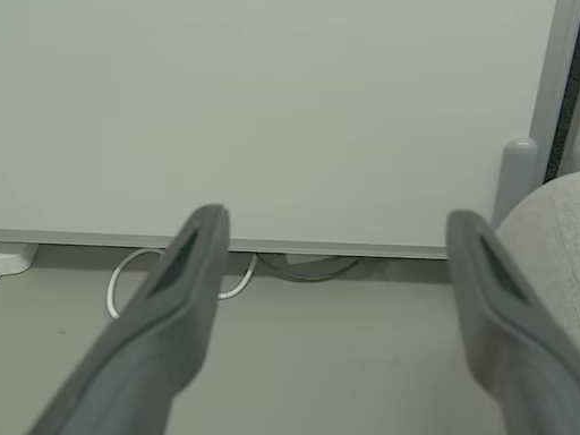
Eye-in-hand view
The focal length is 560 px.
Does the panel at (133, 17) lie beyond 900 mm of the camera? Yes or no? No
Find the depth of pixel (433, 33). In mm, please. 574
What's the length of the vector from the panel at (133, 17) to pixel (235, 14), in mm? 114
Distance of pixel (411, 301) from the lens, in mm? 763
